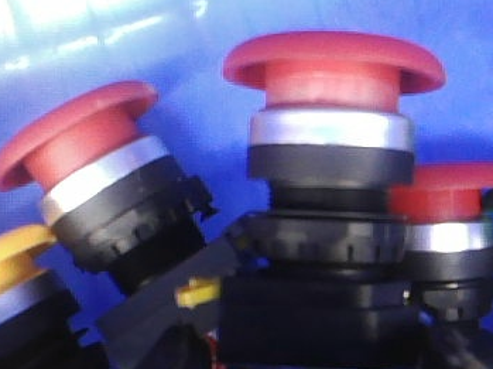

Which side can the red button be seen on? Right.
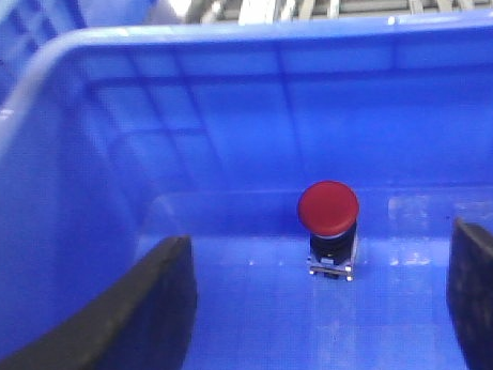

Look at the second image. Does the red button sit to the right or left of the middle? Right.
